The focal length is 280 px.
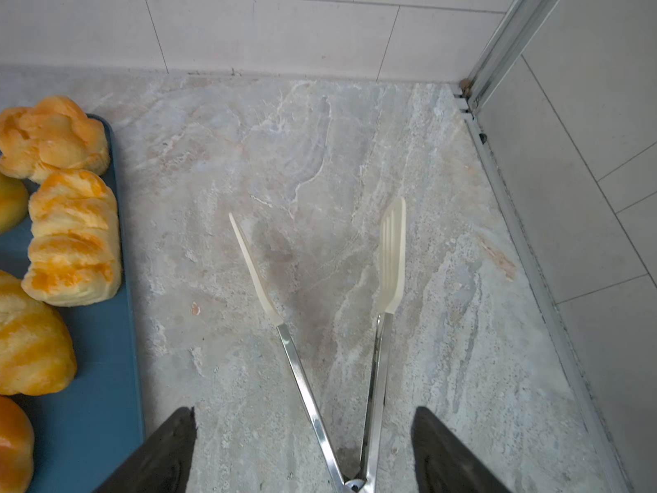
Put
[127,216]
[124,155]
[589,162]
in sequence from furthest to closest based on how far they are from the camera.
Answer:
[589,162], [124,155], [127,216]

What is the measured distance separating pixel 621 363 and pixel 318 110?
0.413 m

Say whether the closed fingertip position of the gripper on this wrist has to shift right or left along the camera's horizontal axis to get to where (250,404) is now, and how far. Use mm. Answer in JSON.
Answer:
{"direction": "left", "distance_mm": 52}

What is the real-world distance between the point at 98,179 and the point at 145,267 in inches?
3.24

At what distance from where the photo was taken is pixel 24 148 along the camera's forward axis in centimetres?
21.8

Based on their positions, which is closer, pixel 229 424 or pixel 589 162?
pixel 229 424

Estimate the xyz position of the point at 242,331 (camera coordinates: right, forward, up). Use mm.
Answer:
(-78, 236, -72)

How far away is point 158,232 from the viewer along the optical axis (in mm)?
261

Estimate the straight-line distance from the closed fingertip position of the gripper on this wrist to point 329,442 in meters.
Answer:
0.143

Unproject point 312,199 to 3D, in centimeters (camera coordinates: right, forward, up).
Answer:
(-2.1, 31.3, 4.8)

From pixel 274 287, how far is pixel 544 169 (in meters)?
0.362

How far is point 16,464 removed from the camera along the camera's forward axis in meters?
0.147

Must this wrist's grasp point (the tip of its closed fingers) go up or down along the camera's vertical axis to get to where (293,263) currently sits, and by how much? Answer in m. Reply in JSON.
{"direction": "up", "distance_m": 0.039}

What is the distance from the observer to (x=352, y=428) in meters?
0.221

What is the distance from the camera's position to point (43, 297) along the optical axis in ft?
0.589

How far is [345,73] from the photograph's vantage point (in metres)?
0.437

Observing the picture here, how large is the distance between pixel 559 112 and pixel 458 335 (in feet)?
0.930

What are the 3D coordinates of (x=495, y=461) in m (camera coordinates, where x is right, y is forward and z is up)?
(0.134, 0.231, -0.164)

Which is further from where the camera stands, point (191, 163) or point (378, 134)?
point (378, 134)

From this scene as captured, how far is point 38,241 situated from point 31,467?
0.149 meters

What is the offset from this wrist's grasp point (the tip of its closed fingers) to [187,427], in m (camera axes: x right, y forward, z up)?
(-0.032, -0.011, 0.004)

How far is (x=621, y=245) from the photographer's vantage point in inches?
12.18

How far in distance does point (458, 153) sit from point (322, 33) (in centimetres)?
23.3

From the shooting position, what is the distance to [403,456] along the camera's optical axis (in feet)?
0.720

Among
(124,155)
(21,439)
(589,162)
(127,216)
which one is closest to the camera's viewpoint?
(21,439)

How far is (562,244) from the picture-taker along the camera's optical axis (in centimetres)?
36.1

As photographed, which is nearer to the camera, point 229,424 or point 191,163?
point 229,424
